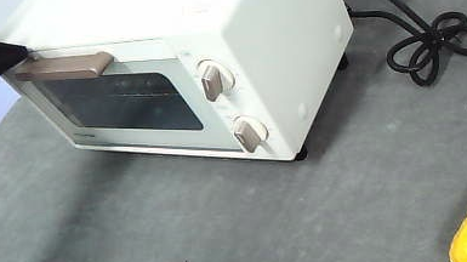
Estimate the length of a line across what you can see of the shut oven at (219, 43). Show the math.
Real size ~ 40.6 cm
Endpoints: (22, 93), (346, 12)
Size in pixels = sqrt((346 - 22)**2 + (93 - 12)**2) = 334 px
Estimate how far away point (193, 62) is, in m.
0.49
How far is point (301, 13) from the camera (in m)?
0.55
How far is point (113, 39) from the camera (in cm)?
50.9
